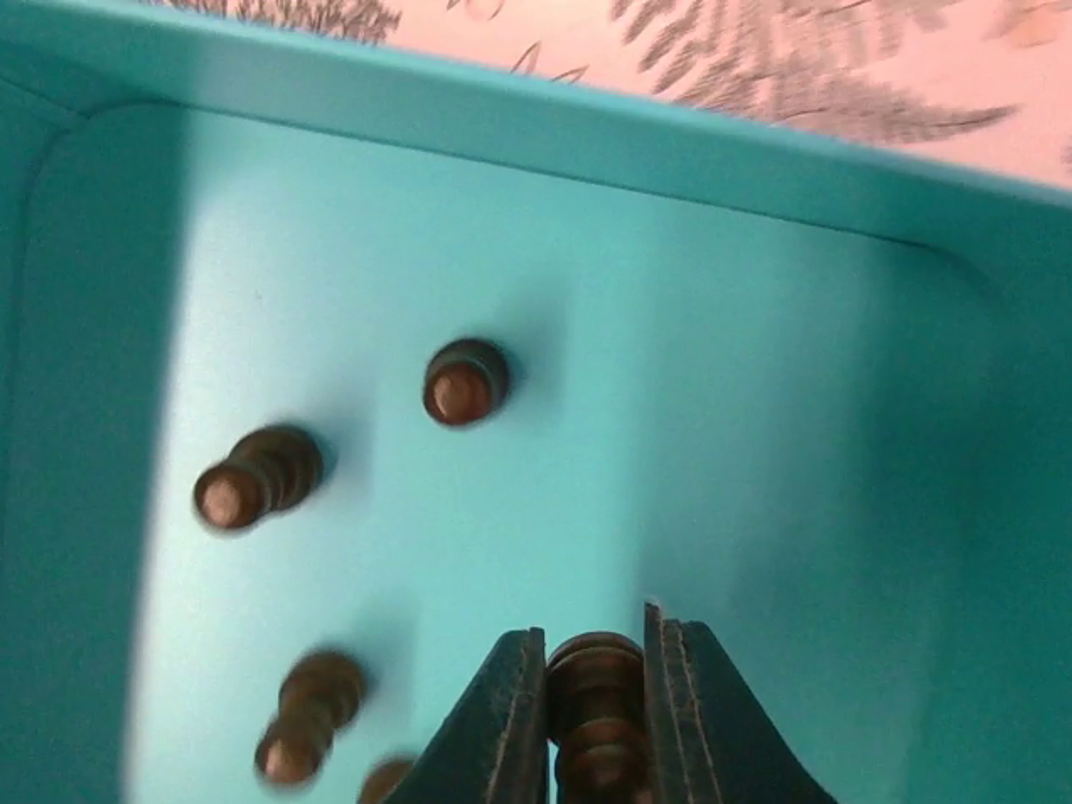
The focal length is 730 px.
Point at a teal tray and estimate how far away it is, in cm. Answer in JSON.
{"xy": [868, 430], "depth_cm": 14.4}
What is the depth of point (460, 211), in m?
0.131
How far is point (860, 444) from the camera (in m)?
0.144
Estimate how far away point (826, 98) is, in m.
0.136
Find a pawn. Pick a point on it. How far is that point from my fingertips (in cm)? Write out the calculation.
Where the fingertips would meet: at (606, 668), depth ≈ 9.5 cm
Pawn: at (322, 690), depth ≈ 13.0 cm
Ahead = object depth - fingertip depth = 13.0 - 9.5 = 3.5 cm
Right of the fingertips ≈ -5.0 cm
Down from the fingertips ≈ 1.6 cm
Distance = √(ahead² + right² + down²) = √(3.5² + (-5.0)² + 1.6²) = 6.3 cm
